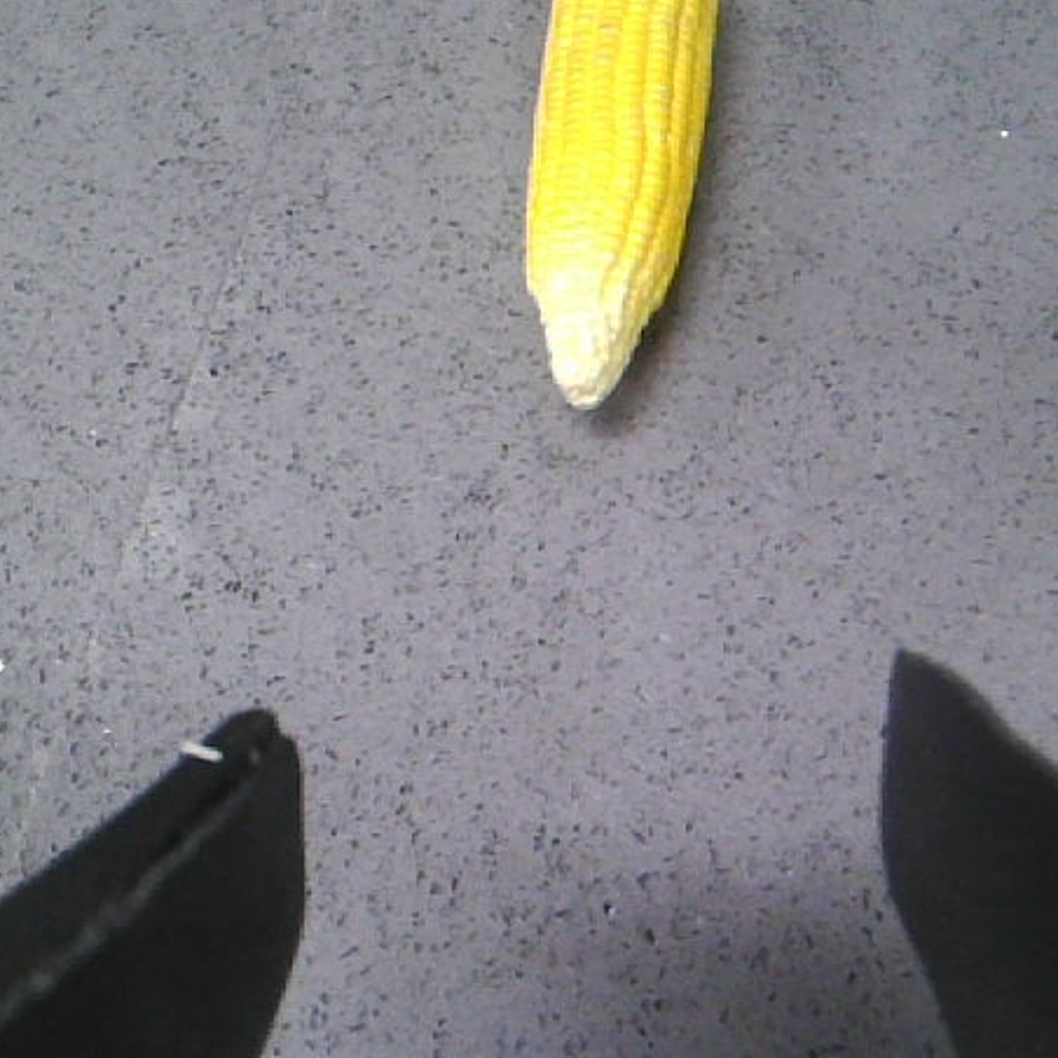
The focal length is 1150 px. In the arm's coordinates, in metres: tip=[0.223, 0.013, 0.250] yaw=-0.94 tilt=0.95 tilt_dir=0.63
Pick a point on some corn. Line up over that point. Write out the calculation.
Corn: at (623, 87)
Going straight down, the gripper lands at: (608, 1019)
Gap right in the picture ~ 0.010 m
Gap up in the picture ~ 0.221 m
Picture right, in the arm's axes = (cos(yaw), sin(yaw)) = (cos(-0.94), sin(-0.94)) = (0.590, -0.808)
Picture up, in the arm's axes = (-sin(yaw), cos(yaw)) = (0.808, 0.590)
Move = gap right * picture right + gap up * picture up = 0.010 * (0.590, -0.808) + 0.221 * (0.808, 0.590) = (0.184, 0.122) m
New position = tip + move = (0.223, 0.013) + (0.184, 0.122) = (0.407, 0.135) m
Distance to move = sqrt(0.184**2 + 0.122**2) = 0.221 m
Lined up before moving (within 0.02 m)? 0.221 >= 0.02, so no
